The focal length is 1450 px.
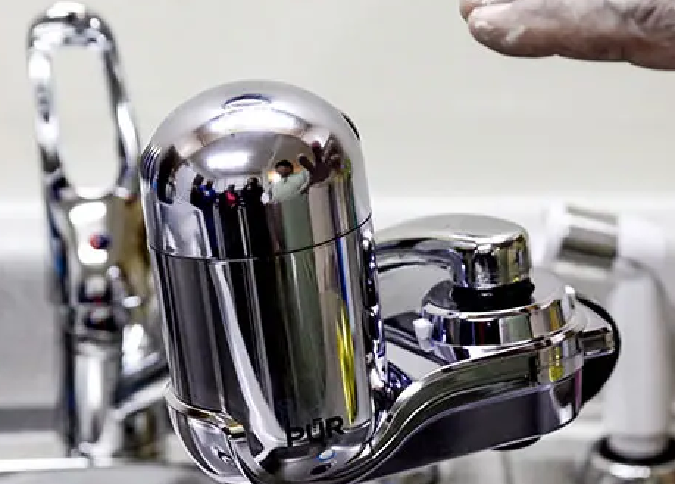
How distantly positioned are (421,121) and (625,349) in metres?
0.19

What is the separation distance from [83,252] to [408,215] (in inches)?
7.8

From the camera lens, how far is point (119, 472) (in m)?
0.73

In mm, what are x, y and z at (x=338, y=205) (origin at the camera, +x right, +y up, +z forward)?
(1, 12, 475)

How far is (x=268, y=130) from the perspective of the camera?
0.46 m

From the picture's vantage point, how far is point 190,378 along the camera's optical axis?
49 cm

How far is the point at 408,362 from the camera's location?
1.68 feet

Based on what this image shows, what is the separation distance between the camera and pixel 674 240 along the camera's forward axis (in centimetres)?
78

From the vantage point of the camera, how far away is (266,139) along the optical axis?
46 centimetres

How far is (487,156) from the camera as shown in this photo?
2.68 ft

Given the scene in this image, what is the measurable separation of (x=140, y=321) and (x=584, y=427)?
258mm

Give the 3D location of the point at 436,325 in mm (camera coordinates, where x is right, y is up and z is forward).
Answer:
(35, -30, 511)

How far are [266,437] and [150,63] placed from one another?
369 millimetres

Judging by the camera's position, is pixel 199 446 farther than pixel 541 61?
No

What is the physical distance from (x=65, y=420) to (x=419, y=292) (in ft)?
0.89

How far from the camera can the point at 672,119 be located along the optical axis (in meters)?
0.81

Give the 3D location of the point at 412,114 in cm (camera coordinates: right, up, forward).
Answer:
(4, 7, 81)

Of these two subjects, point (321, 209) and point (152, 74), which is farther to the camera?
point (152, 74)

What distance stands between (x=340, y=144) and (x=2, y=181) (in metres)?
0.41

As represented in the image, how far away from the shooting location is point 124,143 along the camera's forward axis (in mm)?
696
